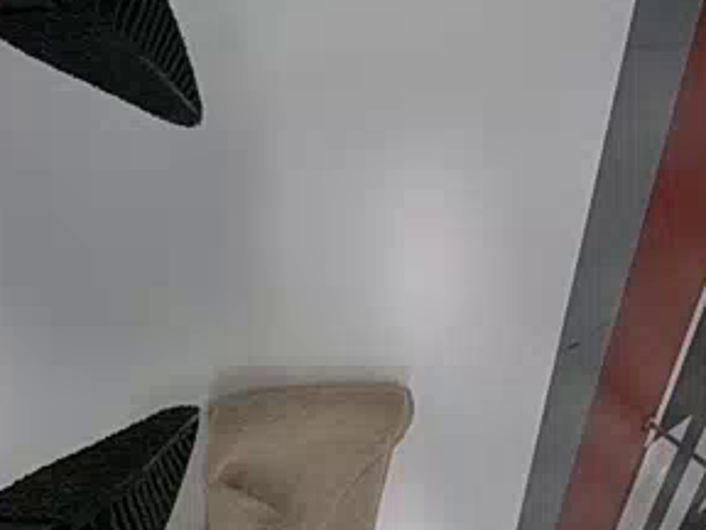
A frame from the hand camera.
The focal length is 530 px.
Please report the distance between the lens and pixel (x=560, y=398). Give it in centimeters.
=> approximately 241.0 centimeters
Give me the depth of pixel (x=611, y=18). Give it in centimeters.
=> approximately 39.6 centimeters
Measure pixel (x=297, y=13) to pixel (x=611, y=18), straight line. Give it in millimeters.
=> approximately 264 millimeters
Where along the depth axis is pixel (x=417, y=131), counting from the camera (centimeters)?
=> approximately 35.5 centimeters
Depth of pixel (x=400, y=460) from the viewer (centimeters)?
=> approximately 51.9 centimeters
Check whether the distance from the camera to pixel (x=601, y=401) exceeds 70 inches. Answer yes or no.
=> yes
